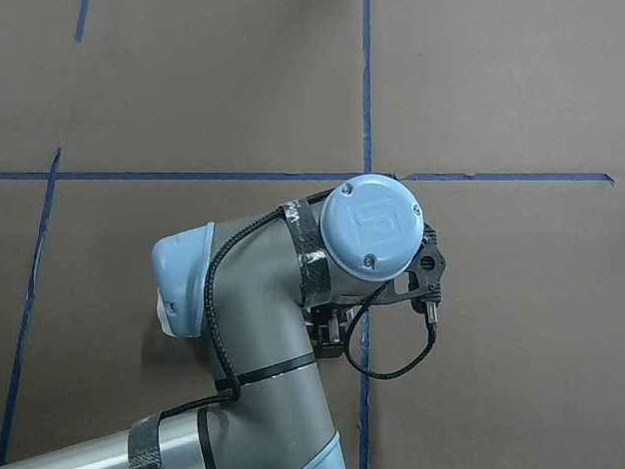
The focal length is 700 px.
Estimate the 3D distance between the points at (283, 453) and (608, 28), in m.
0.780
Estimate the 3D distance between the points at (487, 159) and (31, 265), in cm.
58.3
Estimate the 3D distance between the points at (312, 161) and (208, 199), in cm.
14.1
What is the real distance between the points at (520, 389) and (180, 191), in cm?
48.7
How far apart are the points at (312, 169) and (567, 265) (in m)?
0.344
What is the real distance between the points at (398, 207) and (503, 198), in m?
0.412
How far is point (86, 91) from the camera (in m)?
0.936
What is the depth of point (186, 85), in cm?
94.2
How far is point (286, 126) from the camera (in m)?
0.922
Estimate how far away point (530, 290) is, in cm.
84.6
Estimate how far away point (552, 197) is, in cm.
89.1
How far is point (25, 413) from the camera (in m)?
0.788
